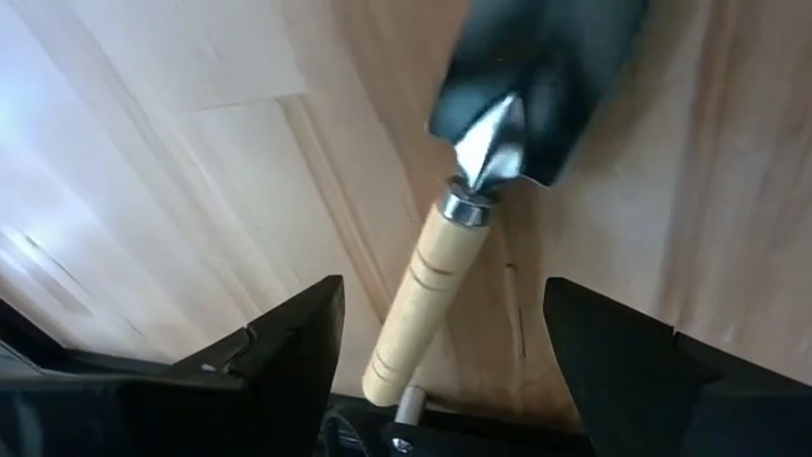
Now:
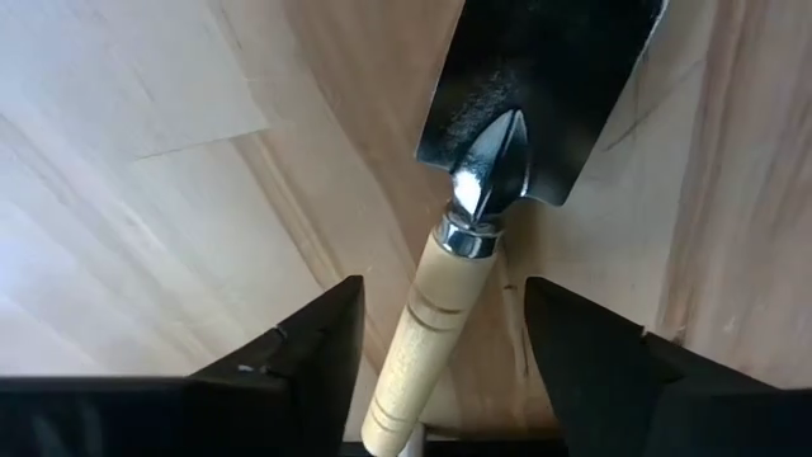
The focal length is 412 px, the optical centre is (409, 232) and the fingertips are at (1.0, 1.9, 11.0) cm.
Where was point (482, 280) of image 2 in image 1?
[477, 247]
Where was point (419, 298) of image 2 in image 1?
[419, 259]
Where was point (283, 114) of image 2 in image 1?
[320, 83]
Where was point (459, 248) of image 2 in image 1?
[459, 216]
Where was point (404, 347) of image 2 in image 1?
[402, 302]
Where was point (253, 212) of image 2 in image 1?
[290, 166]
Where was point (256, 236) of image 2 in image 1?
[292, 188]
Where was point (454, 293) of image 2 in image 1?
[451, 257]
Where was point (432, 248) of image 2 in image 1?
[434, 214]
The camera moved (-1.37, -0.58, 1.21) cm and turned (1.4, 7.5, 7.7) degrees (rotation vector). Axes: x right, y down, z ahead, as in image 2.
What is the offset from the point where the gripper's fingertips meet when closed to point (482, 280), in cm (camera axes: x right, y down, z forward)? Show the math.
Same point in image 1: (477, 247)
Lens distortion: small
Corrected for the turn = (477, 247) rotated by (-1.4, -7.5, -7.7) degrees = (425, 251)
Shift in x = 425 - 482 = -57 px
Pixels from centre = 425 - 409 = 16 px
Depth = (focal length * move right - pixels from centre * move ahead) / shift = (412 * (-1.37) - 16 * 1.21) / (-57) = (-564.44 - 19.36) / (-57) = -583.8 / (-57) = 10.2 cm
Right of the camera = (x - centre x) * depth / focal length = (482 - 409) * 10.2 / 412 = 1.8 cm
Down from the camera = (y - centre y) * depth / focal length = (280 - 232) * 10.2 / 412 = 1.2 cm
Offset = (right, down, depth) - fingertips = (1.8, 1.2, 10.2) - (1.0, 1.9, 11.0) = (0.8, -0.7, -0.8) cm
Is that point where the fingertips would close? yes
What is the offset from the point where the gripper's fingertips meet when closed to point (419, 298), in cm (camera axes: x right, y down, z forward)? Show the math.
Same point in image 1: (419, 259)
Lens distortion: small
Corrected for the turn = (419, 259) rotated by (-1.4, -7.5, -7.7) degrees = (369, 271)
Shift in x = 369 - 419 = -50 px
Pixels from centre = 369 - 409 = -40 px
Depth = (focal length * move right - pixels from centre * move ahead) / shift = (412 * (-1.37) - (-40) * 1.21) / (-50) = (-564.44 - (-48.4)) / (-50) = -516.04 / (-50) = 10.3 cm
Right of the camera = (x - centre x) * depth / focal length = (419 - 409) * 10.3 / 412 = 0.2 cm
Down from the camera = (y - centre y) * depth / focal length = (298 - 232) * 10.3 / 412 = 1.7 cm
Offset = (right, down, depth) - fingertips = (0.2, 1.7, 10.3) - (1.0, 1.9, 11.0) = (-0.8, -0.2, -0.7) cm
Is that point where the fingertips would close? yes
